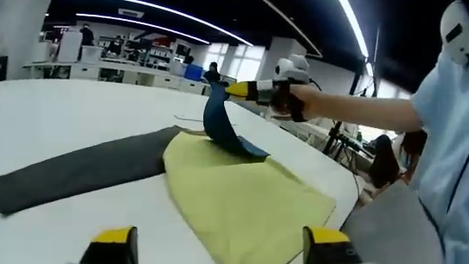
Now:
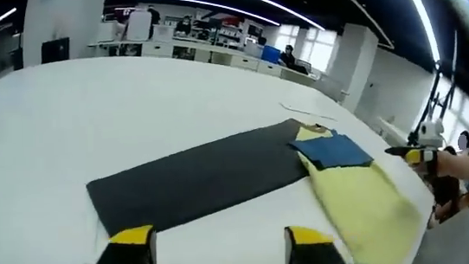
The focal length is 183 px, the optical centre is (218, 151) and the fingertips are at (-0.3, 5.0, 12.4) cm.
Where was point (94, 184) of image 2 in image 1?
[0, 179]
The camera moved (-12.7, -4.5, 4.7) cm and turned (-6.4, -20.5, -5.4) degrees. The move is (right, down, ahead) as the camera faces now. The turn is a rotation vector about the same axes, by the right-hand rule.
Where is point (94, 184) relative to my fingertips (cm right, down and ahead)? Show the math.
Match in image 1: (0, 179)
Lens distortion: large, but it has little effect on this depth
With the camera's turn undone = (0, 179) rotated by (6.4, 20.5, 5.4) degrees = (115, 141)
Parallax in y = 141 - 184 = -43 px
Pixels from centre = 141 - 151 = -10 px
Depth = (focal length * move down - pixels from centre * move ahead) / parallax = (183 * (-4.5) - (-10) * 4.7) / (-43) = (-823.5 - (-47)) / (-43) = -776.5 / (-43) = 18.1 cm
Right of the camera: about -15.0 cm
Down from the camera: about 4.0 cm
Offset = (right, down, depth) - fingertips = (-15.0, 4.0, 18.1) - (-0.3, 5.0, 12.4) = (-14.7, -1.0, 5.7) cm
Would closing now pinch that exact spot? no
